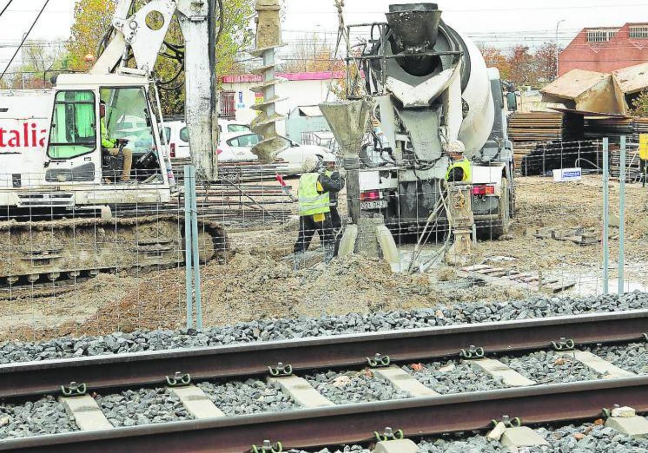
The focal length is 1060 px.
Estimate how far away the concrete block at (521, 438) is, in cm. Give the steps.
Opposite edges: (500, 443), (545, 439)
Actual size ≈ 30.0 cm
Size in the image = sqrt((545 - 500)^2 + (443 - 439)^2) = 45 px
Distance from the camera = focal length * actual size / size in the image = 1060 * 30.0 / 45 = 706.7 cm
